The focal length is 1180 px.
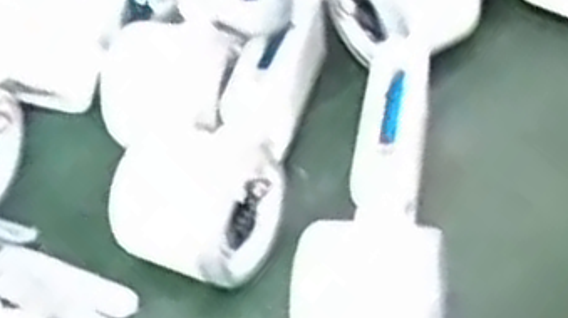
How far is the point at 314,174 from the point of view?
1.807 feet

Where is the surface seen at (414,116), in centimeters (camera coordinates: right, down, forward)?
(5.8, -1.9, 52.0)

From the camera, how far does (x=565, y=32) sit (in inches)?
23.45

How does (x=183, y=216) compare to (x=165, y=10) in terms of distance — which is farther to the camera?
(x=165, y=10)

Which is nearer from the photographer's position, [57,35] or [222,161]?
[222,161]

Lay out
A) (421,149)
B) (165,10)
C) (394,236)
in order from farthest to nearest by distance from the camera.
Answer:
(165,10) → (421,149) → (394,236)

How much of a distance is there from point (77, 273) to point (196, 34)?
12.4 cm

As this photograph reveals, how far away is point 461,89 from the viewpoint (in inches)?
22.21

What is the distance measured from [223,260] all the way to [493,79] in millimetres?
180

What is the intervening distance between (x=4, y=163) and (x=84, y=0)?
9.0 cm

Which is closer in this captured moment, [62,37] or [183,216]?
[183,216]

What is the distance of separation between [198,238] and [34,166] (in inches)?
5.13

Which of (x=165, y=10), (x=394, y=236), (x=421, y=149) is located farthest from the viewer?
(x=165, y=10)

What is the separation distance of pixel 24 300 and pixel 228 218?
9.8 centimetres

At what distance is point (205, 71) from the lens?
20.80 inches

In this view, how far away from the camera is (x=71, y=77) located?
0.586m

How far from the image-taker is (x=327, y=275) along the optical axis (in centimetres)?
44.7

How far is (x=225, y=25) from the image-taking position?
55.4cm

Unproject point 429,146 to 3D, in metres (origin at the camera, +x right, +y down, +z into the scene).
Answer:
(0.065, -0.006, 0.525)

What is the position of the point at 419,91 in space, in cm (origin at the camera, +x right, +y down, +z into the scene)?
(6.2, -3.1, 53.6)

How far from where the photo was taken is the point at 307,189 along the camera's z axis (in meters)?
0.539

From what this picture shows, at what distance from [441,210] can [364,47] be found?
108mm

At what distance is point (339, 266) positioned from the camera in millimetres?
449
